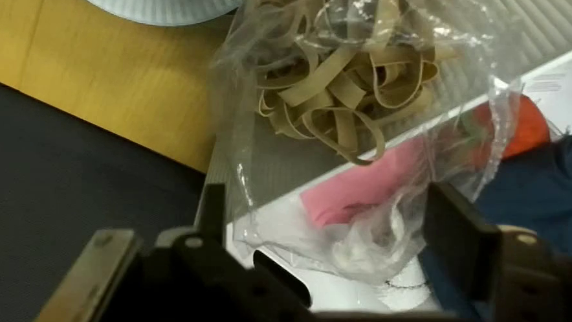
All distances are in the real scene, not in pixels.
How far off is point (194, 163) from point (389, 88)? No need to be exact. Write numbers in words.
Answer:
three hundred twenty millimetres
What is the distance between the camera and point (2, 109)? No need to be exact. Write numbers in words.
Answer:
four hundred ninety-four millimetres
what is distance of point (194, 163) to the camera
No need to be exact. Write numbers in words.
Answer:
five hundred forty-five millimetres
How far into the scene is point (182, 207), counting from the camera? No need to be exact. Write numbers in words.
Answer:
five hundred sixty-six millimetres
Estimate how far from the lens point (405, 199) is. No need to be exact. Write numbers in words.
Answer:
four hundred sixty-six millimetres
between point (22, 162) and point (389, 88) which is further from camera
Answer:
point (22, 162)
